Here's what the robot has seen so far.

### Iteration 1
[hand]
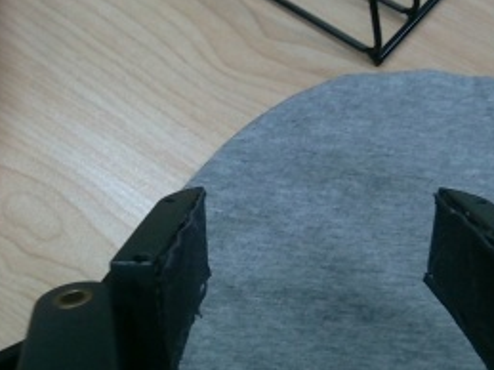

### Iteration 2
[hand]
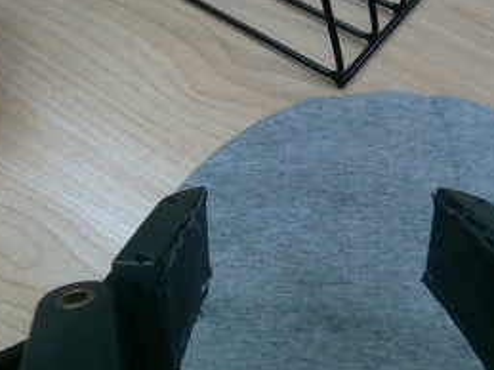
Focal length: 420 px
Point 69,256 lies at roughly 151mm from the camera.
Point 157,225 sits 81mm from the camera.
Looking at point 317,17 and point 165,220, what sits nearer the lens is point 165,220.
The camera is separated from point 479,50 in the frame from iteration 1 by 181mm.
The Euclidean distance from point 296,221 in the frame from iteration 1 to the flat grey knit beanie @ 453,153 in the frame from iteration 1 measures 66mm.
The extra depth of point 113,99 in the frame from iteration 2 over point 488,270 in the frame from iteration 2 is 115mm.
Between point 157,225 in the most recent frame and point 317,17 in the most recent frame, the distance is 172mm.
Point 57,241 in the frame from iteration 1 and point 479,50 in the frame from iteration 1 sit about 192mm from each other.
